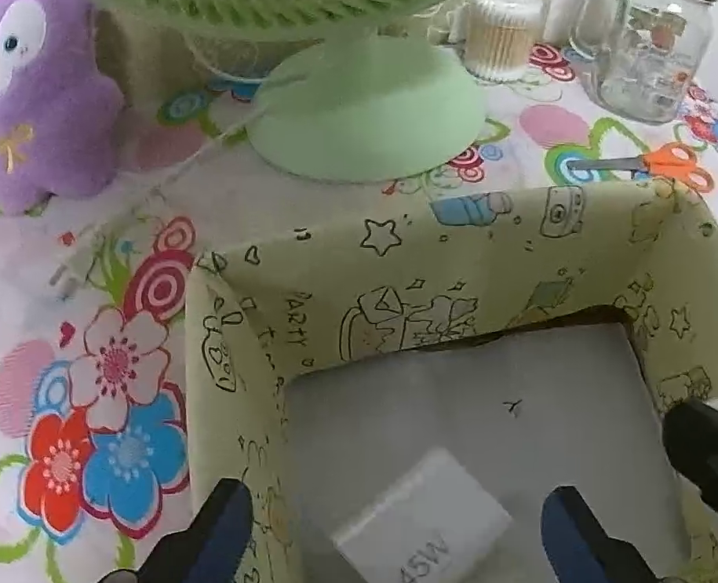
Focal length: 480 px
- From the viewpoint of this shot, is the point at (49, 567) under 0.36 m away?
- Yes.
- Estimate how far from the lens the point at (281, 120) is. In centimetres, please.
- 32.2 cm.
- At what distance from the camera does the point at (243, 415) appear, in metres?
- 0.147 m.
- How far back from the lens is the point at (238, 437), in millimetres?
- 138 mm.
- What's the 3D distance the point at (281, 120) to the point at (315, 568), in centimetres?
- 27.9 cm.
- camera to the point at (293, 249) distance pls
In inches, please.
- 6.2 in.
